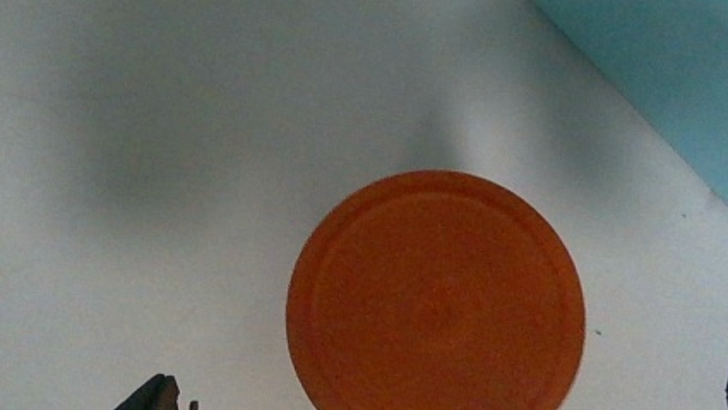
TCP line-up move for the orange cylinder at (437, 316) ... right: 2 mm; up: 6 mm
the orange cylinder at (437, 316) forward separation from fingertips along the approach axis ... 7 mm
